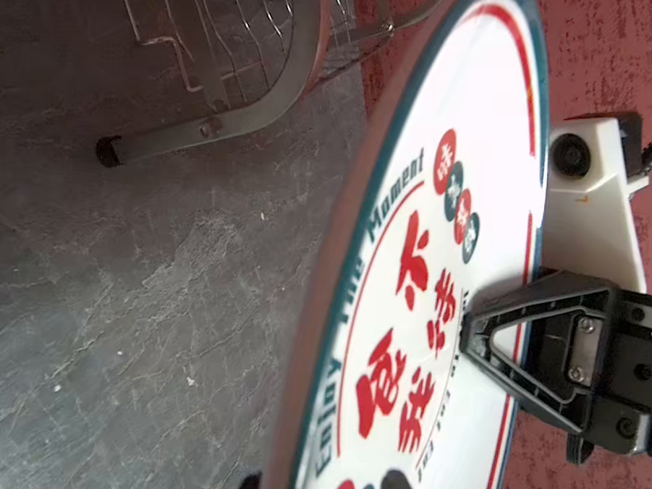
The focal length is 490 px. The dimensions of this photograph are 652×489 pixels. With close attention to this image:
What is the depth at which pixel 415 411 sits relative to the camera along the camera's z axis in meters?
0.15

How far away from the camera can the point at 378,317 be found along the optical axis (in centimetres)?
10.8

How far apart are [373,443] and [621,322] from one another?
0.563ft

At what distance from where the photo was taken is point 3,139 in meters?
0.22

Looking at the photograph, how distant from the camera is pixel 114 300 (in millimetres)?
275

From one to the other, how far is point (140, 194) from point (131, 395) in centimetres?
10.9

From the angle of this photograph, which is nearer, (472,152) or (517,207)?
(472,152)

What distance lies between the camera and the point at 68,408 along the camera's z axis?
0.25 m

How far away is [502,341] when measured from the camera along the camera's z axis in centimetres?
21.5

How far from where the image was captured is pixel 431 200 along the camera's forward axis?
0.13 m

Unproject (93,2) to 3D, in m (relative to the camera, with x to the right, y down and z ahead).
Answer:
(-0.130, -0.128, 0.268)

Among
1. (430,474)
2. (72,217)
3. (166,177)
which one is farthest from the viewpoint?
(166,177)

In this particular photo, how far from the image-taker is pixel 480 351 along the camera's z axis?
0.20 meters

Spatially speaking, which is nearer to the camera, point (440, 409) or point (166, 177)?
point (440, 409)

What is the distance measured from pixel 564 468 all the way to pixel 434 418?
644 millimetres

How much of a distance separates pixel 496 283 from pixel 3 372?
0.722ft

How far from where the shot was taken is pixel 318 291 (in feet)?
0.22

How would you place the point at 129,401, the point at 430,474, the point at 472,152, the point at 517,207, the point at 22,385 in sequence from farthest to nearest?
the point at 129,401 > the point at 22,385 > the point at 517,207 > the point at 430,474 > the point at 472,152

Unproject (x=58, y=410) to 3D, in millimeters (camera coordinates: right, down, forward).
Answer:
(-132, 76, 244)

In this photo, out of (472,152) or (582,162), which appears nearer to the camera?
(472,152)

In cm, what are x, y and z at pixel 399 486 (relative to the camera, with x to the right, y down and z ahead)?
(1.3, 4.1, 9.0)

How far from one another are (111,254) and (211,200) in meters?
0.10

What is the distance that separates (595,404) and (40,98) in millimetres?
296
